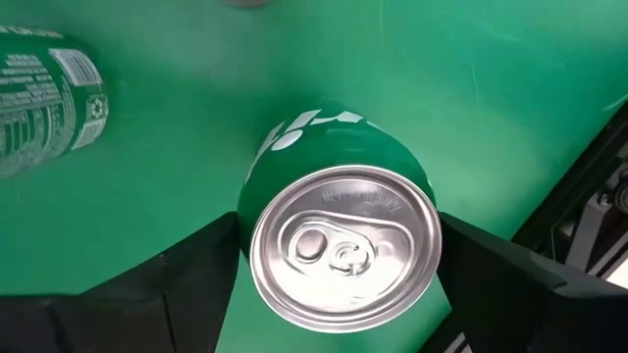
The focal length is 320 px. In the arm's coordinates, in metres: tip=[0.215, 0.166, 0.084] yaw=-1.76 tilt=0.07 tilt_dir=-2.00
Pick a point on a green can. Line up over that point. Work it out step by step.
Green can: at (53, 96)
Going straight down, the gripper lands at: (343, 228)
Offset right in the image ~ -0.115 m
Offset up in the image ~ 0.039 m
Image right, in the arm's axes = (cos(yaw), sin(yaw)) = (cos(-1.76), sin(-1.76)) = (-0.188, -0.982)
Image up, in the arm's axes = (-sin(yaw), cos(yaw)) = (0.982, -0.188)
Move = offset right * image right + offset up * image up = -0.115 * (-0.188, -0.982) + 0.039 * (0.982, -0.188) = (0.060, 0.106) m
Goal = tip + move = (0.215, 0.166) + (0.060, 0.106) = (0.275, 0.272) m
Length of the move = sqrt(0.060**2 + 0.106**2) = 0.122 m
Lined up before moving (within 0.02 m)? 0.122 >= 0.02, so no
